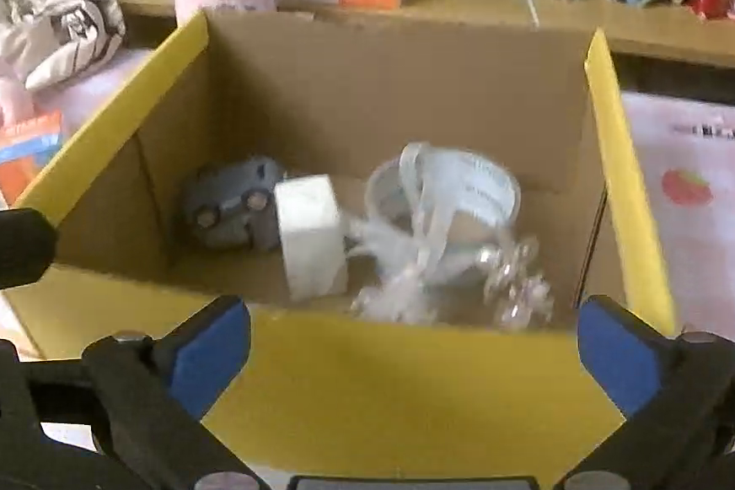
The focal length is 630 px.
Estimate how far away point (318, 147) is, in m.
0.402
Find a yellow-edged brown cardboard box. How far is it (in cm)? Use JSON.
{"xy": [609, 117], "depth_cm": 27.5}
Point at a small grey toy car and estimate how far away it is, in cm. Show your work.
Location: (230, 206)
Edge pixels: (233, 164), (233, 250)
Apparent size = 250 − 164 = 86 px
True size ≈ 4.9 cm
Depth = focal length × true size ÷ apparent size = 630 × 4.9 ÷ 86 = 35.9 cm
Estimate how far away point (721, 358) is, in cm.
8.3
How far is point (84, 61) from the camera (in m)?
0.535
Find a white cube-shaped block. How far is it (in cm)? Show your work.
Location: (310, 235)
Edge pixels: (303, 176), (321, 296)
Apparent size = √((321 − 303)² + (296 − 176)²) = 121 px
True size ≈ 6.4 cm
Depth = focal length × true size ÷ apparent size = 630 × 6.4 ÷ 121 = 33.3 cm
